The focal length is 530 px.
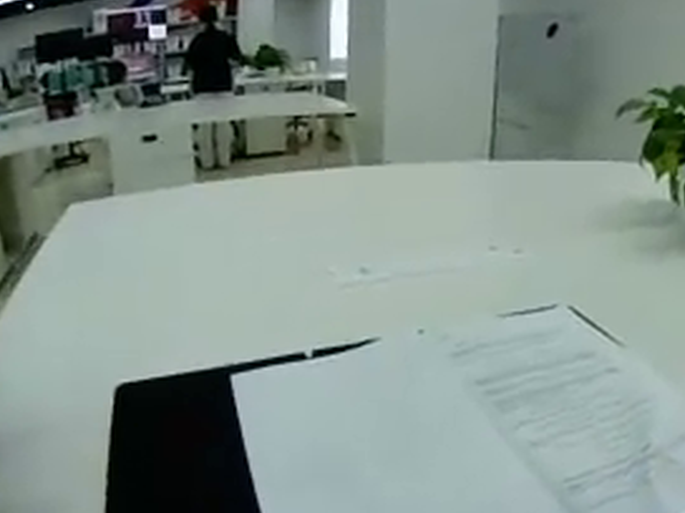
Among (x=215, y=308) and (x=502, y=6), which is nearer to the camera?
(x=215, y=308)

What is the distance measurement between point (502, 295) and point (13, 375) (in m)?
0.558

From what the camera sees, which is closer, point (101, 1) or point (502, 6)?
point (502, 6)

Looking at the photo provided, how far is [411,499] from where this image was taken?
1.044ft

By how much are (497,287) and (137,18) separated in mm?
5116

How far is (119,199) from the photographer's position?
3.492 feet

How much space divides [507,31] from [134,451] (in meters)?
3.920

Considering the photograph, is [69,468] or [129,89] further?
[129,89]

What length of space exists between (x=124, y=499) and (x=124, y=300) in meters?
0.338

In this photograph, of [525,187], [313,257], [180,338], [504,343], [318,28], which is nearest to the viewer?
[504,343]

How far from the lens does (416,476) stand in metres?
0.338

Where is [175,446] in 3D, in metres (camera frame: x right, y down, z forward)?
(-0.133, 0.144, 0.378)

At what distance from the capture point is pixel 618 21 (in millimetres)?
2780

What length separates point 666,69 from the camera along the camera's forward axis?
249.5 cm

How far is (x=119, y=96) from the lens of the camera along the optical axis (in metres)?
3.431

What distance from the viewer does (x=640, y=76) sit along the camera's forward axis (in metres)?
2.685

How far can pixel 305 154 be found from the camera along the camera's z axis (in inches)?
196.23

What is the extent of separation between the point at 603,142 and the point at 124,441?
3375 millimetres

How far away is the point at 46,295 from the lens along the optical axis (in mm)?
644

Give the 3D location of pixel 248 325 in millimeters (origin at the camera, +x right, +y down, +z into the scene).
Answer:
(-101, 72, 554)

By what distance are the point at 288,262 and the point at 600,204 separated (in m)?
0.668

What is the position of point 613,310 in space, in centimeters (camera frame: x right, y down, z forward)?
(31.9, 5.9, 56.5)

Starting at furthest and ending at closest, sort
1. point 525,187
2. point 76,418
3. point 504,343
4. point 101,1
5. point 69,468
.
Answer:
point 101,1, point 525,187, point 504,343, point 76,418, point 69,468
